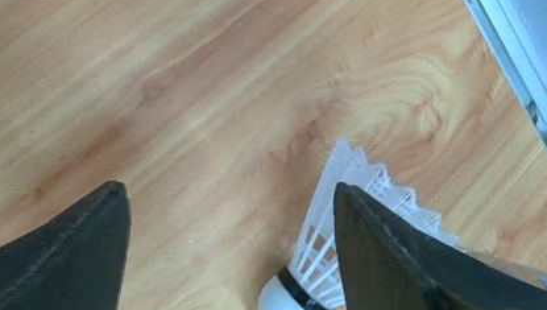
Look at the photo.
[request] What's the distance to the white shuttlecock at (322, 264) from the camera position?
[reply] ~21.7 cm.
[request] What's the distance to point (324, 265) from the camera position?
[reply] ~21.7 cm.
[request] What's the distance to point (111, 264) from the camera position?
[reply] ~12.6 cm.
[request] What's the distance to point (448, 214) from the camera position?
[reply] ~28.1 cm.
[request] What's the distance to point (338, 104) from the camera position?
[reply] ~24.8 cm.
